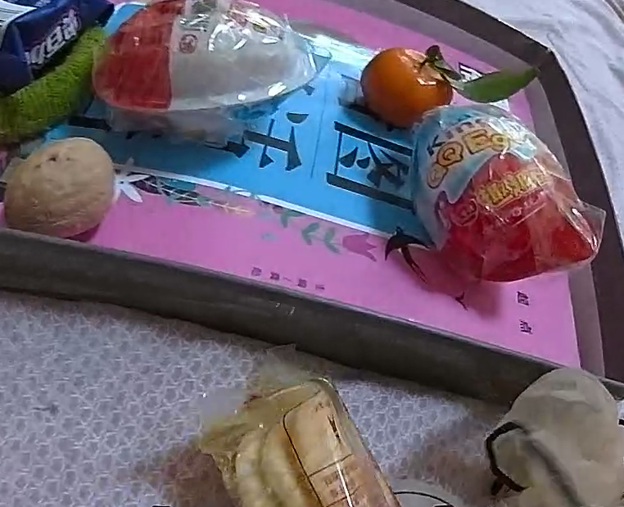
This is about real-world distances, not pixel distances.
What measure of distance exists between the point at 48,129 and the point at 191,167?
0.057 m

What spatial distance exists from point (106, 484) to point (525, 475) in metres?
0.102

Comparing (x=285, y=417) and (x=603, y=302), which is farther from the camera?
(x=603, y=302)

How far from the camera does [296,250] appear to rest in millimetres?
167

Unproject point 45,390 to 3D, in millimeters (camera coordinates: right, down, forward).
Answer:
(-72, 33, 119)

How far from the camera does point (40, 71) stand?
0.155 meters

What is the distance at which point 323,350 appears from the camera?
0.142 m

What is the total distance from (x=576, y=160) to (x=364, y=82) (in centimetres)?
11.3

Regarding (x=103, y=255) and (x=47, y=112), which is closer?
(x=103, y=255)

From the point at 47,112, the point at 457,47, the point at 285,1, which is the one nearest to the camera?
the point at 47,112

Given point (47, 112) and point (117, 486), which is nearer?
point (117, 486)

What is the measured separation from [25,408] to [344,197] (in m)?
0.127

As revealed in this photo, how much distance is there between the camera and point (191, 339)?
13.7cm

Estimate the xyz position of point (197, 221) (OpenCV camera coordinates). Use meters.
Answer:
(-0.036, -0.011, 0.161)

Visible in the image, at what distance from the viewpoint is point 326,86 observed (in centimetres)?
22.0

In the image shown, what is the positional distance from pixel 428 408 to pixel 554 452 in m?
0.057

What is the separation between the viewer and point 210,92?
0.483ft

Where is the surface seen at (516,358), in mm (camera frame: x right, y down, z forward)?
(59, 28, 135)

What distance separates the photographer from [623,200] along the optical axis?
0.880 ft

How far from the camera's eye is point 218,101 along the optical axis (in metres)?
0.149

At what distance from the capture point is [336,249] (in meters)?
0.172

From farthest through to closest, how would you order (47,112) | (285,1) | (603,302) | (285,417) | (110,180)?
1. (285,1)
2. (603,302)
3. (47,112)
4. (110,180)
5. (285,417)

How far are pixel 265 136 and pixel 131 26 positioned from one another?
0.221ft
